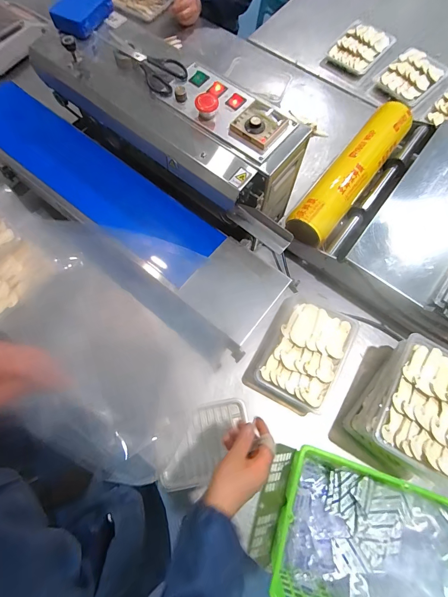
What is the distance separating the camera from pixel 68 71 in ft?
1.87

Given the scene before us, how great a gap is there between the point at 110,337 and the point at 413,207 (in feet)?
2.42

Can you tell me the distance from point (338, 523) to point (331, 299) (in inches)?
16.80

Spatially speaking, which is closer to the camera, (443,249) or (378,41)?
(443,249)

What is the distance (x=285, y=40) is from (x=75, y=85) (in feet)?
3.23

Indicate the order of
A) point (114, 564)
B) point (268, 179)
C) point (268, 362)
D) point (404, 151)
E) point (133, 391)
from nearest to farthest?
point (114, 564) < point (268, 179) < point (268, 362) < point (133, 391) < point (404, 151)

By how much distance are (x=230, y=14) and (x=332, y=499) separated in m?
1.58

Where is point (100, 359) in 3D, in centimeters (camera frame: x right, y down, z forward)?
(-27.6, 13.5, 68.0)

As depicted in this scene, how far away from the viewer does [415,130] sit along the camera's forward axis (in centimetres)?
80.3

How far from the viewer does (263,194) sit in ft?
1.73

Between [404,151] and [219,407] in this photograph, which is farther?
[404,151]

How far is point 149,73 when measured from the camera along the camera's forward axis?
541mm

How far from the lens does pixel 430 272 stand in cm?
61.2

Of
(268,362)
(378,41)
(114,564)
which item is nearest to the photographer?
(114,564)

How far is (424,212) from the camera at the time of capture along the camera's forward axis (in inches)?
26.43

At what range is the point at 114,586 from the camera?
0.39 metres

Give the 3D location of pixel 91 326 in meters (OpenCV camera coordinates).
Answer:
(-0.301, 0.064, 0.692)

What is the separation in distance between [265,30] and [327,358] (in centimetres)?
121.3

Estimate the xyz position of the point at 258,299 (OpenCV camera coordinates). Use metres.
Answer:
(0.060, 0.001, 0.529)

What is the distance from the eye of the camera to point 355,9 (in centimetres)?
127.4

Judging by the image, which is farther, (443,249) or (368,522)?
(443,249)

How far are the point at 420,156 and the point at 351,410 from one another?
611 mm

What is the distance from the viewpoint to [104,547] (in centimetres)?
39.1
